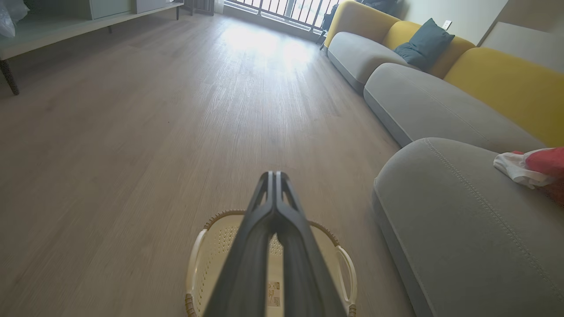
[INFO] pixel (x=512, y=208)-to-pixel (x=298, y=138) depth gap (mm): 654
[INFO] the basket at (x=211, y=246) distance to camera (mm): 462
[INFO] depth of pixel (x=336, y=29) (mm): 2615
[INFO] the basket at (x=211, y=246) to pixel (x=433, y=86) dist (mm): 1404
[INFO] estimated depth of pixel (x=160, y=237) (mm): 536
